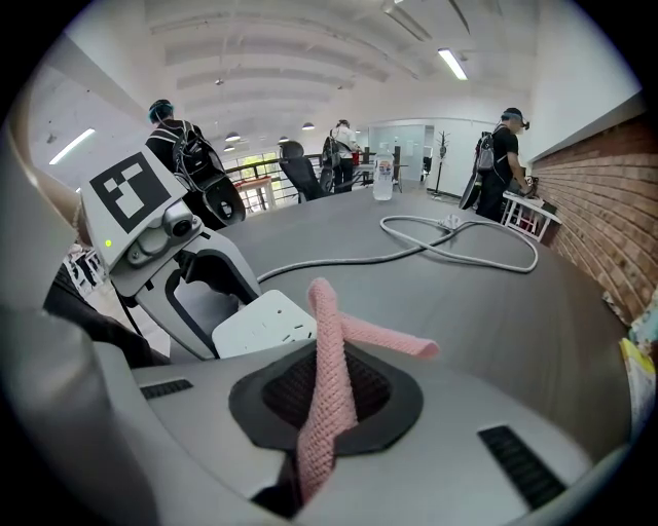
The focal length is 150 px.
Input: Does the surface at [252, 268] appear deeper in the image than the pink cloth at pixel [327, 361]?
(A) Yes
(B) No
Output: A
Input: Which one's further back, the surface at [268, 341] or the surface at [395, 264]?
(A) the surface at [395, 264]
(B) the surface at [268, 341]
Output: A
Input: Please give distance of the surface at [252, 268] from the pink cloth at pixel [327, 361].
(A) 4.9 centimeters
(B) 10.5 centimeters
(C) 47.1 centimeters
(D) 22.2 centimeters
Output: D
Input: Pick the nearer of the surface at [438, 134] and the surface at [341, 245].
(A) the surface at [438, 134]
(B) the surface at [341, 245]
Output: B
